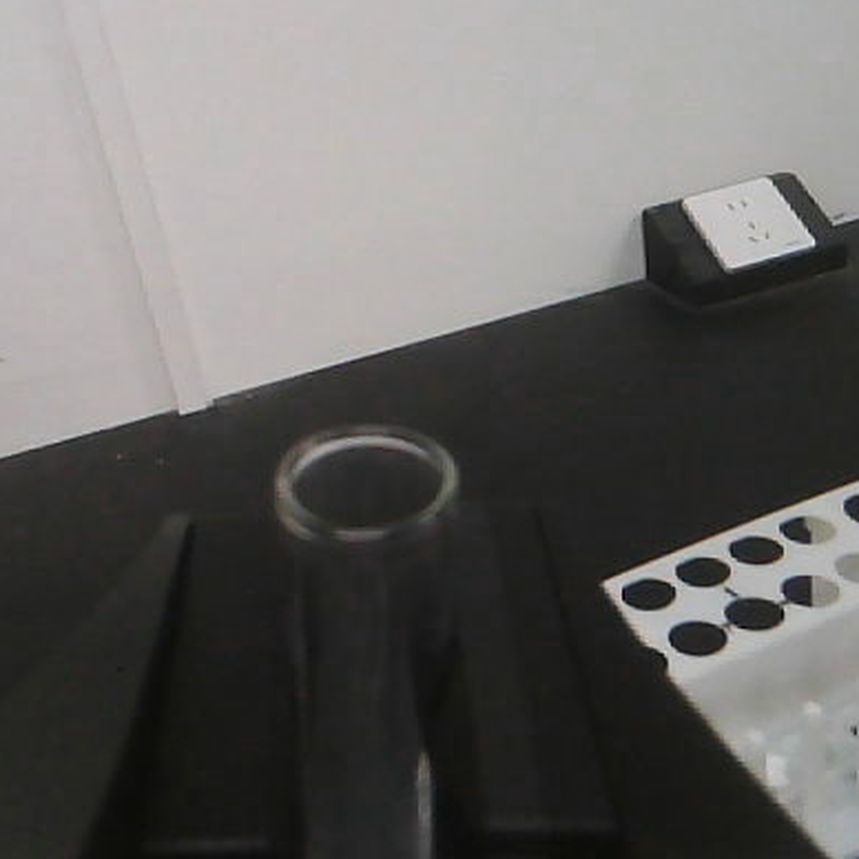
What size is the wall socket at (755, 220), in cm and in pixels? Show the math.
Actual span ≈ 8.6 cm
Endpoints: (702, 236), (791, 210)
Span in pixels = √((791 - 702)² + (236 - 210)²) = 93 px
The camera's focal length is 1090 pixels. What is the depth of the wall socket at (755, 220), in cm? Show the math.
Depth = focal length · actual span / span in pixels = 1090 · 8.6 / 93 = 100.8 cm
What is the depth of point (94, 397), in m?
0.920
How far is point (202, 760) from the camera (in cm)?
8.2
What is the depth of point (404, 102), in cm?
90.6
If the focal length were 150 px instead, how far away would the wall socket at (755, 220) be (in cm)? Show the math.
Depth = focal length · actual span / span in pixels = 150 · 8.6 / 93 = 13.9 cm
